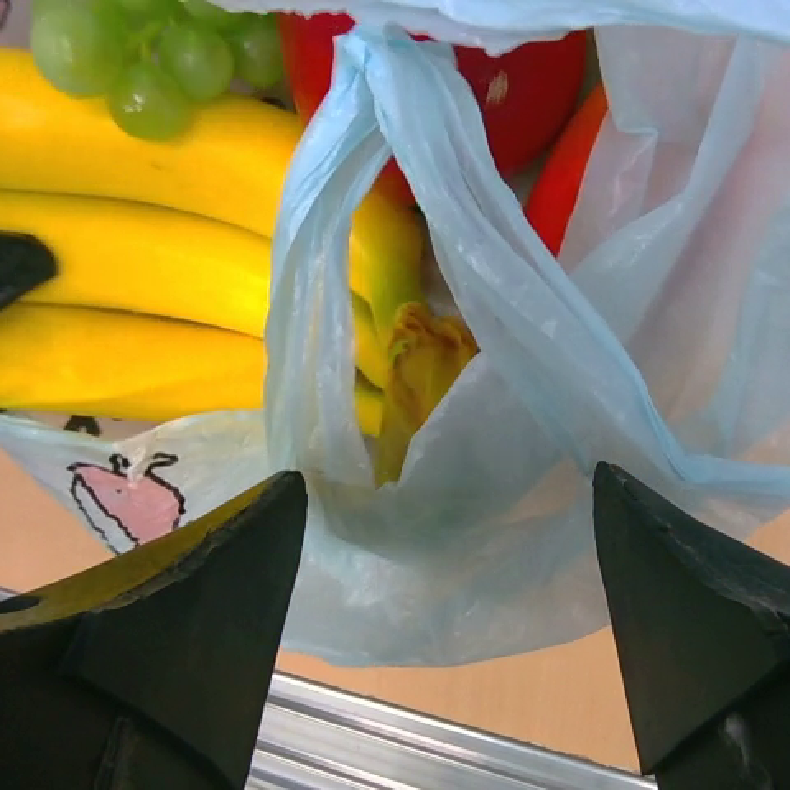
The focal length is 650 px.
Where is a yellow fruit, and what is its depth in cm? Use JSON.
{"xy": [66, 361], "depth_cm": 18.6}
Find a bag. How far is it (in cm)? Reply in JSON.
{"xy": [736, 259], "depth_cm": 17.3}
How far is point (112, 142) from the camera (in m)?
0.174
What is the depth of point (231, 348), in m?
0.187
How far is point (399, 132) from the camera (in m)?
0.117
